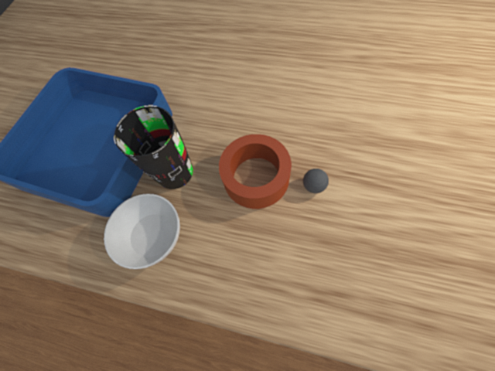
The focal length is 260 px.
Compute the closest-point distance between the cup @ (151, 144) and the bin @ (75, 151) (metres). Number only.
0.018
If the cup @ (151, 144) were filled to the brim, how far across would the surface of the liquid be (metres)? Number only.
0.079
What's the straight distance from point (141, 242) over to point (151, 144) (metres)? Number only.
0.157
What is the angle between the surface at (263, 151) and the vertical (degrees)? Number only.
0
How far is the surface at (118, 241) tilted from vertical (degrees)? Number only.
33
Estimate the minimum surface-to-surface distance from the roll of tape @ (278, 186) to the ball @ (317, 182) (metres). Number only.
0.021
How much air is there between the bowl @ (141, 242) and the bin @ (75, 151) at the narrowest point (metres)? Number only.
0.019
